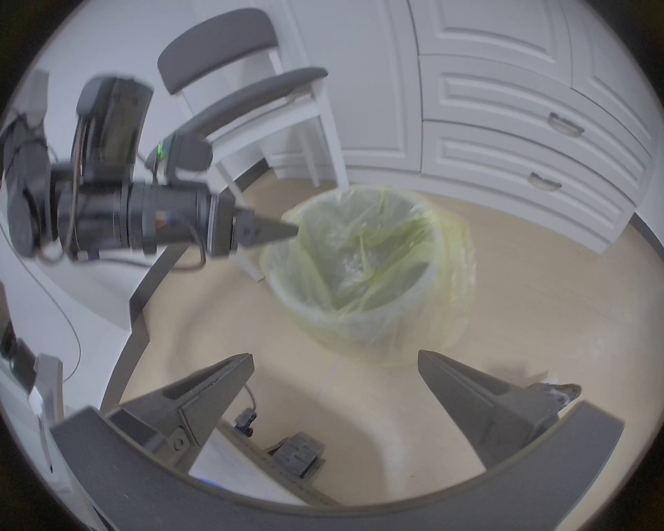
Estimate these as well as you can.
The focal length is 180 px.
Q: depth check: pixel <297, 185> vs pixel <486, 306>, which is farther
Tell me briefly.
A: It would be pixel <297, 185>.
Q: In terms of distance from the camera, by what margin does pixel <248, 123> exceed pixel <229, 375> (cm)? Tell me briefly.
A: Around 18.8 centimetres, I think.
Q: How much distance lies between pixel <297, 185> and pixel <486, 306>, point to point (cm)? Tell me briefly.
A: Roughly 90.6 centimetres.
